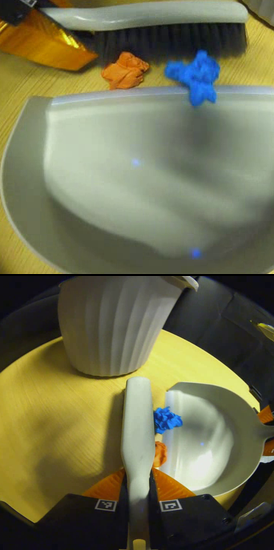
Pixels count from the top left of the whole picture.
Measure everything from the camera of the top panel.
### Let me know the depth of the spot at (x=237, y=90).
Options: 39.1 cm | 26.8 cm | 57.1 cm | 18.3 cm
18.3 cm

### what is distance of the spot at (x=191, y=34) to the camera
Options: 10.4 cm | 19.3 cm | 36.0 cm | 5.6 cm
19.3 cm

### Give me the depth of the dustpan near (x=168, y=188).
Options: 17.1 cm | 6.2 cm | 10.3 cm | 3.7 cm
17.1 cm

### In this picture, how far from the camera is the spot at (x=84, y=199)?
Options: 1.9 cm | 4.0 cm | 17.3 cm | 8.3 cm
17.3 cm

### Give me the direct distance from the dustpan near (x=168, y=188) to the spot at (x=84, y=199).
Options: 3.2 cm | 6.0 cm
6.0 cm

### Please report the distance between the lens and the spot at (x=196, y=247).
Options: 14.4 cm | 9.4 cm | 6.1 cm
14.4 cm

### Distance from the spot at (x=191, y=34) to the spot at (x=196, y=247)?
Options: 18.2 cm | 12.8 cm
18.2 cm

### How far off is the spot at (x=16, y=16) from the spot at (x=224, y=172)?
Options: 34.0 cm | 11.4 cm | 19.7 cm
19.7 cm

